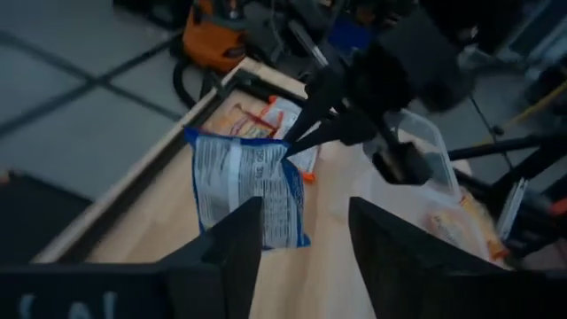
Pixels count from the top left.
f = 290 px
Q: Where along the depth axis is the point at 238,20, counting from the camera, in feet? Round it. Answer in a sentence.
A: It's about 7 feet away.
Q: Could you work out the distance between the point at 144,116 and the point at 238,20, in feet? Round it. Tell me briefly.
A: Just about 3 feet.
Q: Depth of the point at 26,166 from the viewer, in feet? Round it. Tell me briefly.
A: Around 4 feet.
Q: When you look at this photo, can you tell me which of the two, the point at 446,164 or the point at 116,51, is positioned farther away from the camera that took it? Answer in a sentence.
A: It would be the point at 116,51.
